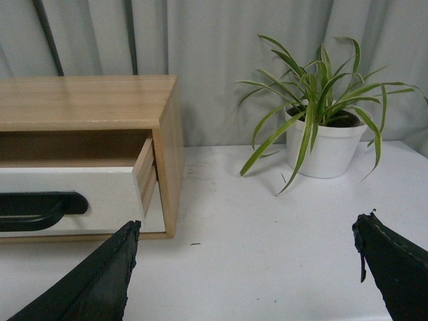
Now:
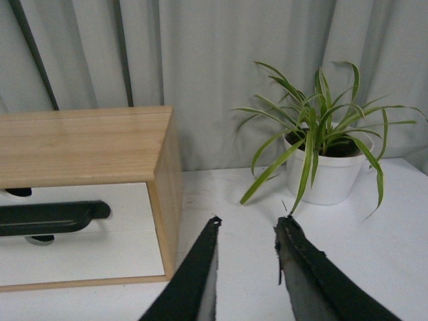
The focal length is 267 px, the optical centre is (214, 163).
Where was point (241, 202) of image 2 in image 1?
[241, 173]
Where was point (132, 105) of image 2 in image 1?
[136, 74]
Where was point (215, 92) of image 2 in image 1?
[218, 65]
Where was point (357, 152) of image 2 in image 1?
[356, 125]
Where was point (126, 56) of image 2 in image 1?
[132, 25]
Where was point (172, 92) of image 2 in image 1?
[177, 63]
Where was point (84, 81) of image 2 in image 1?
[90, 49]
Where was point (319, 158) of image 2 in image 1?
[319, 127]
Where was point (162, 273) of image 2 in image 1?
[163, 229]
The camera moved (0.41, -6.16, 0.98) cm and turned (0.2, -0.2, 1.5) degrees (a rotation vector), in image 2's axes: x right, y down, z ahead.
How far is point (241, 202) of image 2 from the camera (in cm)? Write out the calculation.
Same point in image 1: (241, 173)
Lens distortion: small
With the camera's turn undone = (241, 173) rotated by (-0.2, 0.2, -1.5) degrees = (242, 173)
Parallax in y = 173 - 202 = -29 px
Pixels from centre = 173 - 163 = 10 px
Depth = (focal length * move down - pixels from centre * move ahead) / parallax = (267 * (-6.16) - 10 * 0.98) / (-29) = (-1644.72 - 9.8) / (-29) = -1654.52 / (-29) = 57.1 cm
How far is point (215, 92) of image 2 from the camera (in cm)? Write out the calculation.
Same point in image 1: (218, 65)
Lens distortion: small
With the camera's turn undone = (218, 65) rotated by (-0.2, 0.2, -1.5) degrees = (216, 66)
Parallax in y = 66 - 92 = -26 px
Pixels from centre = 66 - 163 = -97 px
Depth = (focal length * move down - pixels from centre * move ahead) / parallax = (267 * (-6.16) - (-97) * 0.98) / (-26) = (-1644.72 - (-95.06)) / (-26) = -1549.66 / (-26) = 59.6 cm
